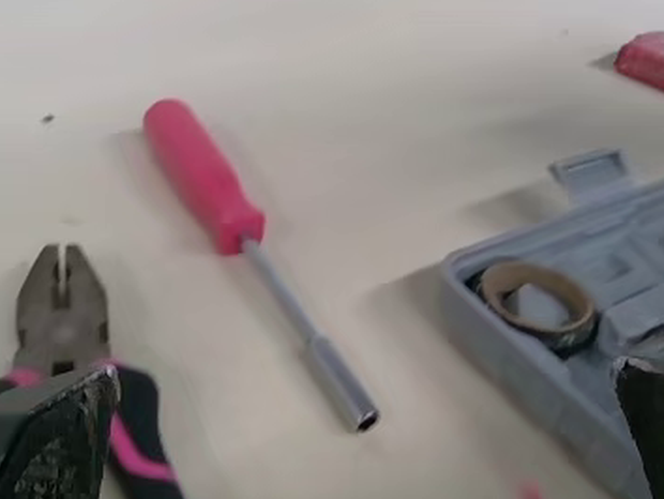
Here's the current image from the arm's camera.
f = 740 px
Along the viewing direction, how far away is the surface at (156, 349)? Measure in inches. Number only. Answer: 9.0
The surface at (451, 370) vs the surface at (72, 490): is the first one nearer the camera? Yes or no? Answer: No
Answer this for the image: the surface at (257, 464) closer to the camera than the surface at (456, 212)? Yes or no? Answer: Yes
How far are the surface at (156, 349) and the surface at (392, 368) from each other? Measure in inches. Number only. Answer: 3.0
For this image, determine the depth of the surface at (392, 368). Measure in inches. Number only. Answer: 9.4
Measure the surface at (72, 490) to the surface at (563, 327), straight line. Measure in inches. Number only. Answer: 7.3
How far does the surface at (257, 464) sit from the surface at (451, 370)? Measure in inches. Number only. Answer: 2.9
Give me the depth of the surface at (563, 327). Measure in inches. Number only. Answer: 9.3
